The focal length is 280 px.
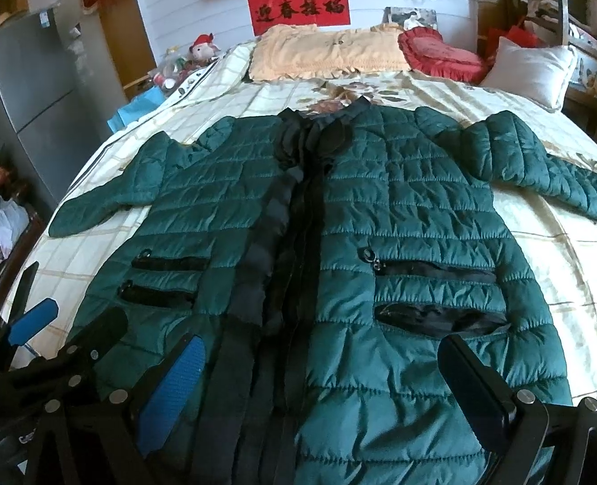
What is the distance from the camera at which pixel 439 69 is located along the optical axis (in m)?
0.802

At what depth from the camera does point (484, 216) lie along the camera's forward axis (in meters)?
0.234

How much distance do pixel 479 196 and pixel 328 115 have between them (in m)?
0.288

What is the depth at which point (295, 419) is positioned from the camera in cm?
14.8

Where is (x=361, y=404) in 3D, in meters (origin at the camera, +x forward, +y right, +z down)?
(0.146, 0.038, 0.100)

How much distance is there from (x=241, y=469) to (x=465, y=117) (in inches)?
23.97

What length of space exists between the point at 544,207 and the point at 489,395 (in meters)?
0.338

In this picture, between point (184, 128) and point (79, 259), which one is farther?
point (184, 128)

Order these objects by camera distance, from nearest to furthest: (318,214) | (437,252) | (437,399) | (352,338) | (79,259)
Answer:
(437,399) → (352,338) → (437,252) → (318,214) → (79,259)

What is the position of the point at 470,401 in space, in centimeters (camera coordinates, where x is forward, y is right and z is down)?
(6.6, 5.5, 5.1)

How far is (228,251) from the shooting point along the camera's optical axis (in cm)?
25.3

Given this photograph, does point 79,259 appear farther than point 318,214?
Yes

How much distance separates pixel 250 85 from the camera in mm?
940

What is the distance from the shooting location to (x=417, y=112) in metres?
0.394

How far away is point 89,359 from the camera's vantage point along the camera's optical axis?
88 millimetres

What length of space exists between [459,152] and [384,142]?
111 mm

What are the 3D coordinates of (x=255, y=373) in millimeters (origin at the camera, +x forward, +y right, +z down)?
(180, -32, 92)

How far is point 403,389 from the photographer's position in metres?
0.150

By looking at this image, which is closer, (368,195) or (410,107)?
(368,195)

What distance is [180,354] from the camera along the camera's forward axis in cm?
8.4

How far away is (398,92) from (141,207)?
0.623 m

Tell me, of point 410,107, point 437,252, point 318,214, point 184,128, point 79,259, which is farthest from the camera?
point 184,128

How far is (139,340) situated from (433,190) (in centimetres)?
32.8
